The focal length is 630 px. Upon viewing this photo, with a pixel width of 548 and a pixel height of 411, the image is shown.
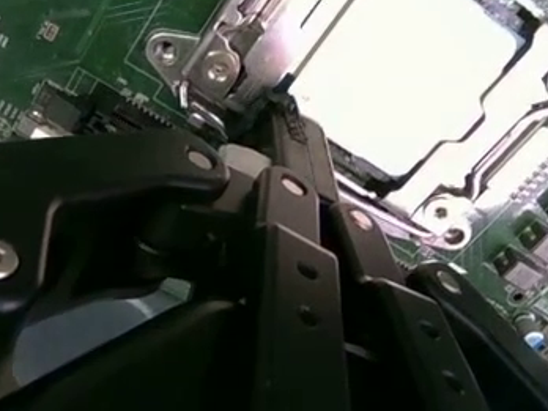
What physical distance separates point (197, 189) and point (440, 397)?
5.1 cm

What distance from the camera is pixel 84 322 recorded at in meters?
0.161

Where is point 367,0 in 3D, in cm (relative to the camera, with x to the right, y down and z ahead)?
(2.1, -4.5, 13.8)

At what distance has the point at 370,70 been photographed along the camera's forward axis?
0.146m

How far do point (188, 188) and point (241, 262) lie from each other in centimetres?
1.6

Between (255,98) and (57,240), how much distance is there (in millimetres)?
74

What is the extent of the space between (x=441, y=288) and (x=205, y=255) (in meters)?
0.044

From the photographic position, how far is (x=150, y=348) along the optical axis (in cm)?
7.8

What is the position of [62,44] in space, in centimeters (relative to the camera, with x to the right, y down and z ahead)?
(-5.1, -3.9, 14.7)

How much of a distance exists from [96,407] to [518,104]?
12.7 centimetres

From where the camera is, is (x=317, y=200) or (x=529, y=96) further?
(x=529, y=96)

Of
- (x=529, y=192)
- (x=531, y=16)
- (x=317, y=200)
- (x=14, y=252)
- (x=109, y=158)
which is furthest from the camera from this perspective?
(x=529, y=192)

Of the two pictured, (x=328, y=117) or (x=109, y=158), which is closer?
(x=109, y=158)

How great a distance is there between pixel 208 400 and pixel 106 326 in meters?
0.097

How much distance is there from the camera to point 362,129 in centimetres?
15.4

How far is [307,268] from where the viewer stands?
0.097 m

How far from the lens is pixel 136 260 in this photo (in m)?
0.107

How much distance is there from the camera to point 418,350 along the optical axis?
0.090m

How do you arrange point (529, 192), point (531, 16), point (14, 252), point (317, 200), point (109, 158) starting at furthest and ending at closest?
point (529, 192), point (531, 16), point (317, 200), point (109, 158), point (14, 252)

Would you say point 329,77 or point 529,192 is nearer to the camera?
point 329,77

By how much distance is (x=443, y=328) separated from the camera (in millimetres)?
99

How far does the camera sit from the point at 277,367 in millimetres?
74

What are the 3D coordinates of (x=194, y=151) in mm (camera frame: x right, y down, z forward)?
(-15, -10, 115)
